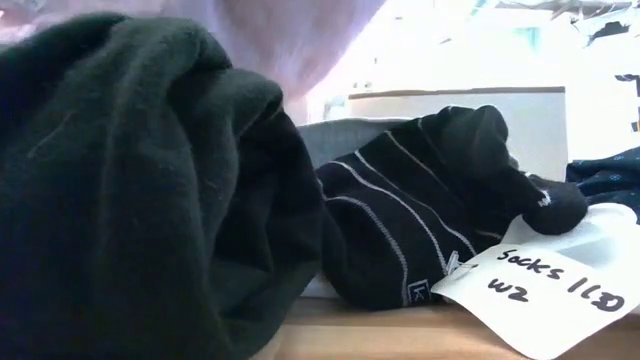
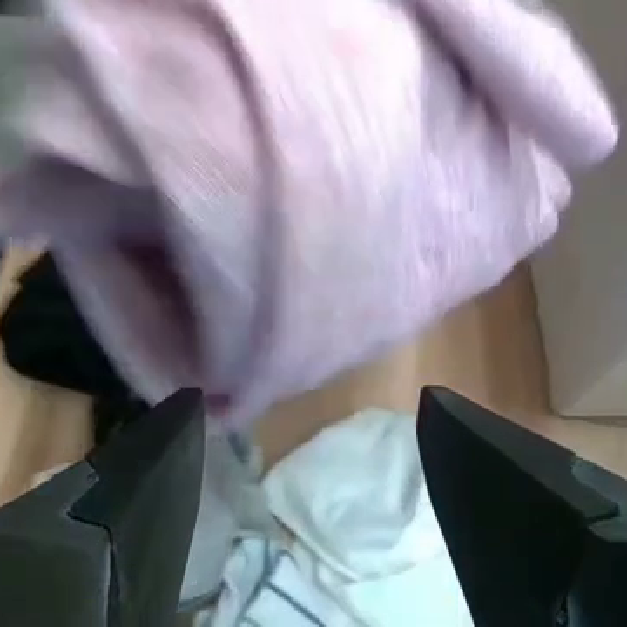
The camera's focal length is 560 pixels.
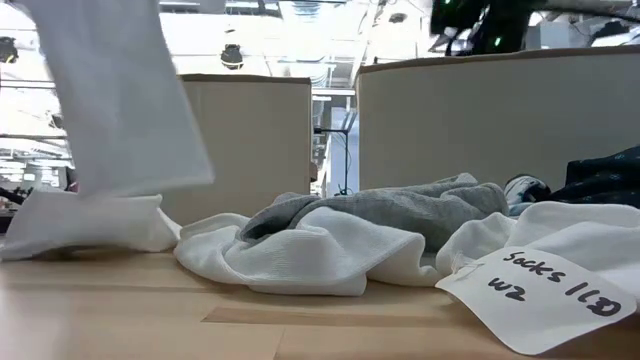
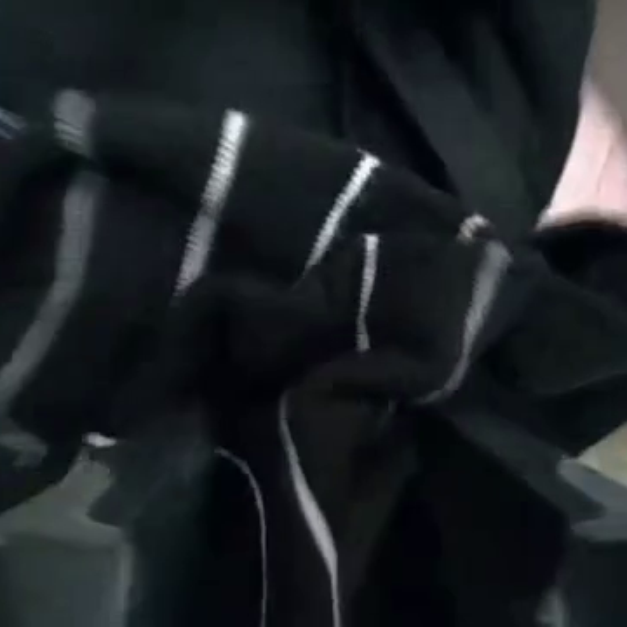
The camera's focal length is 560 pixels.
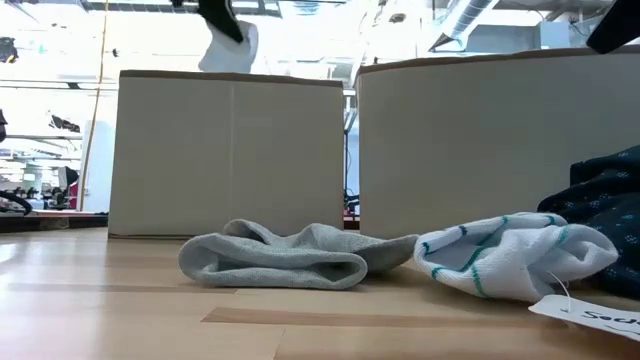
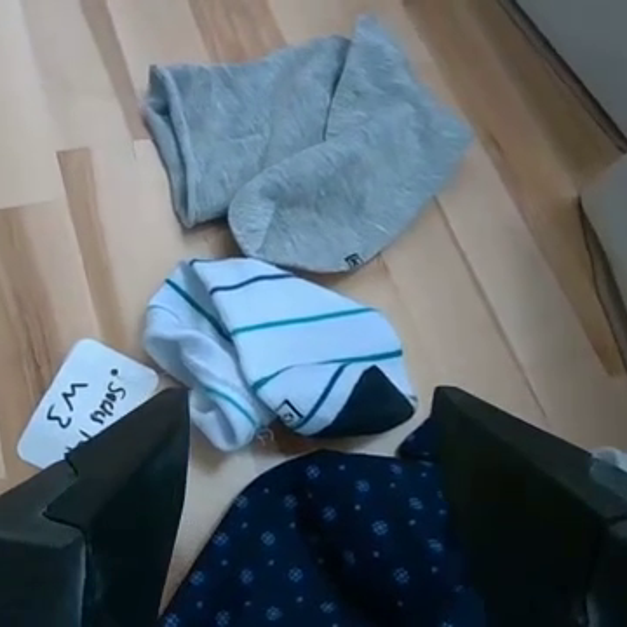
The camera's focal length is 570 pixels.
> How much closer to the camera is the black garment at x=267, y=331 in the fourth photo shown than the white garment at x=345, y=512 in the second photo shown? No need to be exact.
22 cm
